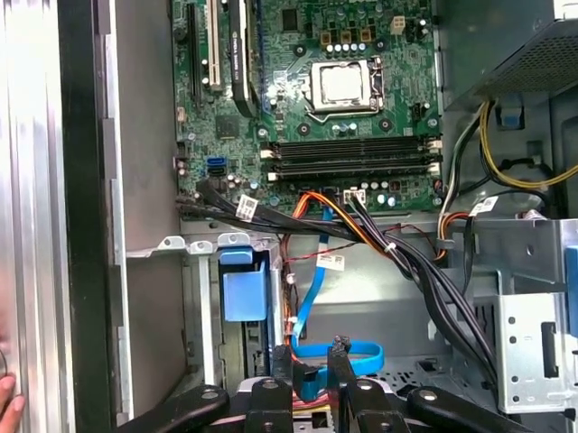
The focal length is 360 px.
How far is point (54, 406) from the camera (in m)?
0.355
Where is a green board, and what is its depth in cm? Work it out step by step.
Position in the image: (211, 128)
Opposite edges: (176, 106), (437, 106)
Size in pixels = 437 - 176 = 261 px
True size ≈ 24.2 cm
Distance = focal length × true size / size in pixels = 360 × 24.2 / 261 = 33.4 cm
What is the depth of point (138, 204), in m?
0.254
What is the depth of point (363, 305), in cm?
34.6
